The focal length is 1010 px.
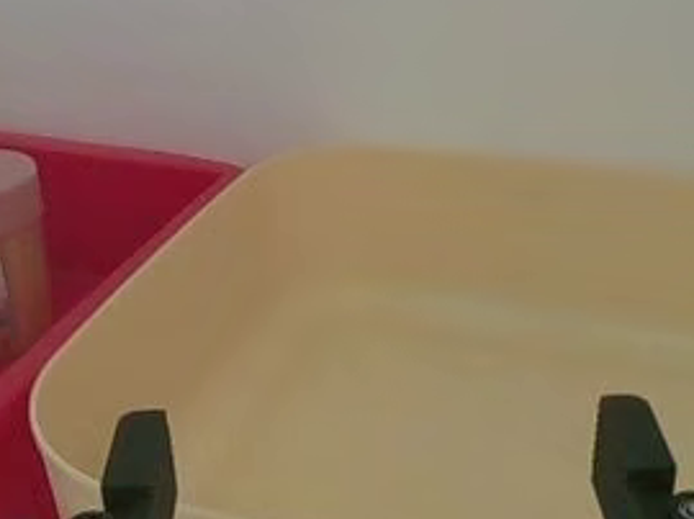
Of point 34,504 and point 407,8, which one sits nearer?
point 34,504

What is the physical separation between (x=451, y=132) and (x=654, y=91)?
91mm

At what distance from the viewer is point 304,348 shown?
45.1 cm

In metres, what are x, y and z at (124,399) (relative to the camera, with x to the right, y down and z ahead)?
(-0.076, 0.047, 0.346)

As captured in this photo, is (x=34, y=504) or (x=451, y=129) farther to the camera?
(x=451, y=129)

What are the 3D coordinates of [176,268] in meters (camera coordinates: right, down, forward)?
(-0.063, 0.003, 0.376)

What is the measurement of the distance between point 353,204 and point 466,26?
9.6 centimetres

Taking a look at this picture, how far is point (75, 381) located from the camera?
1.034ft

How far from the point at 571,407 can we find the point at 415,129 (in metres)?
0.144

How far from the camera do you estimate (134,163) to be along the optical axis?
1.537 feet

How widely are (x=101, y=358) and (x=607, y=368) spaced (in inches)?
8.61

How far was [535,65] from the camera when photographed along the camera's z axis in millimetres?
434

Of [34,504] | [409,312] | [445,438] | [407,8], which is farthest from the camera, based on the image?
[409,312]

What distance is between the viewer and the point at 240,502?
371mm

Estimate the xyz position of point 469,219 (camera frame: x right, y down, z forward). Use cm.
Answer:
(5.6, -1.9, 46.3)

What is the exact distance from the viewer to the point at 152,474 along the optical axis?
162mm

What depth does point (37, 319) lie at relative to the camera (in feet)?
1.445

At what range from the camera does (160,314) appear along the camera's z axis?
0.368 m

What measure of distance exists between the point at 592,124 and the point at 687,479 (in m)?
0.155

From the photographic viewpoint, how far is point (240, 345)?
1.425 ft

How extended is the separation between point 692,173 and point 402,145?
12.9 cm

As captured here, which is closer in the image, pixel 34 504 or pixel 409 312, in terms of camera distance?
pixel 34 504

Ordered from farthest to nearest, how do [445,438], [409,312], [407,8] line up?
[409,312] > [407,8] > [445,438]
